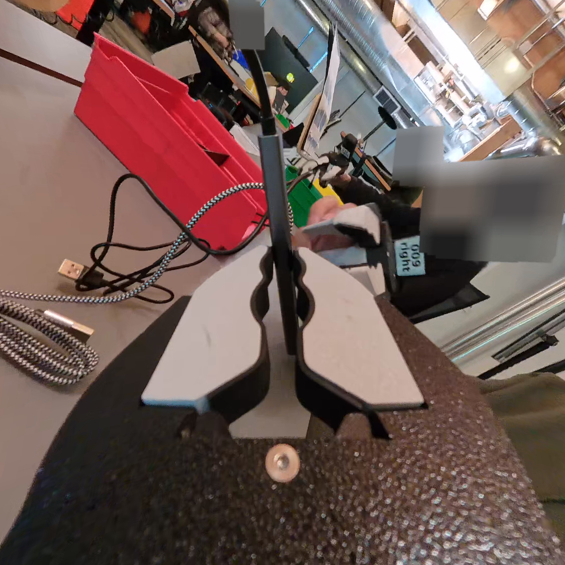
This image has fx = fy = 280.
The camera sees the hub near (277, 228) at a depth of 123 mm.
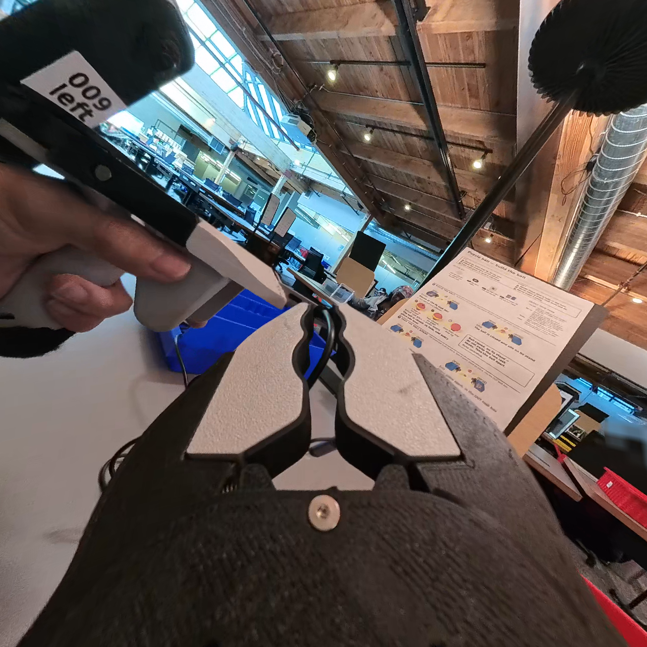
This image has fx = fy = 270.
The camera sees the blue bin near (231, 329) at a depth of 375 mm.
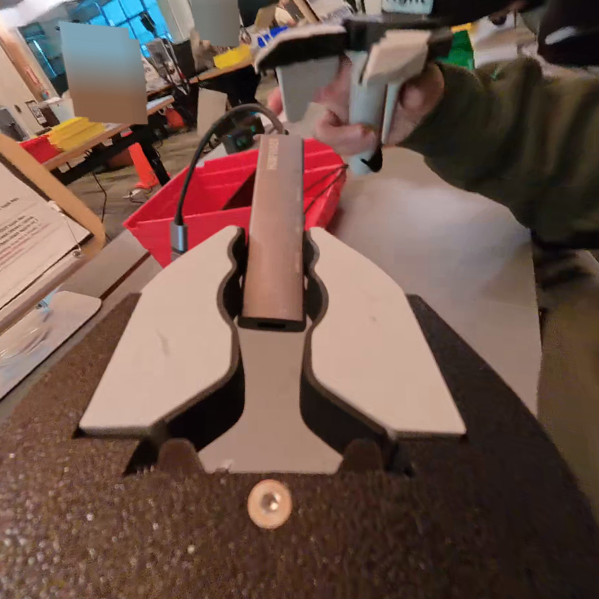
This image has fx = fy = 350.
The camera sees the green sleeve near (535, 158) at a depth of 311 mm.
